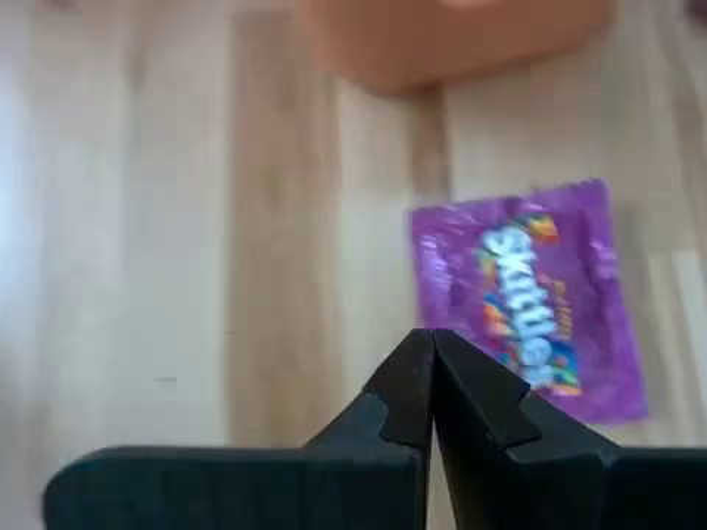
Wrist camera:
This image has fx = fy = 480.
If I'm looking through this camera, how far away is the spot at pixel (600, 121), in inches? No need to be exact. 7 in
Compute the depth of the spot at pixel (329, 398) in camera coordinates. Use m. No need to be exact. 0.17 m
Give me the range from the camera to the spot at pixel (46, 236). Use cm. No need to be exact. 20 cm
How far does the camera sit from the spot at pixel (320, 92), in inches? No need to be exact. 8 in
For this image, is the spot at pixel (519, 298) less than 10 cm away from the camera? nope
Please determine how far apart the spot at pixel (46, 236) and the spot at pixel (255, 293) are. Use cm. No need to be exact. 9 cm
